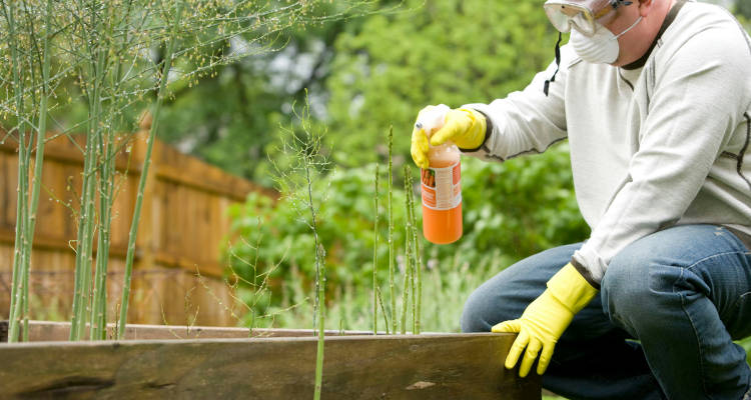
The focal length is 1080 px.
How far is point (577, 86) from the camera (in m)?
2.270
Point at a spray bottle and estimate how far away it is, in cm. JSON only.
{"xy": [441, 183], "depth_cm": 220.9}
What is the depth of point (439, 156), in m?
2.207
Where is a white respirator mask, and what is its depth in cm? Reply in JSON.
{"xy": [598, 44], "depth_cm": 204.2}
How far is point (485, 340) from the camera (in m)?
1.910
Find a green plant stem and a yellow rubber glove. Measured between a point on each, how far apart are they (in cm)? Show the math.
Green plant stem: at (391, 226), depth ~ 198.3 cm
Yellow rubber glove: at (547, 319), depth ~ 197.7 cm
Offset across the image ~ 33.2 cm
Depth offset = 198.3 - 197.7 = 0.6 cm
Total distance = sqrt(offset across the image**2 + depth offset**2) = sqrt(33.2**2 + 0.6**2) = 33.2 cm
